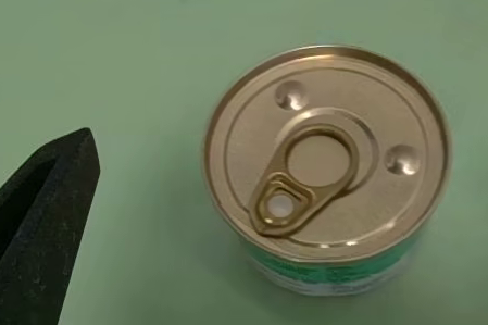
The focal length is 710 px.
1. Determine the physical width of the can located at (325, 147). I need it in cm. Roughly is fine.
6
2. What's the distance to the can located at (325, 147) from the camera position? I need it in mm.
190
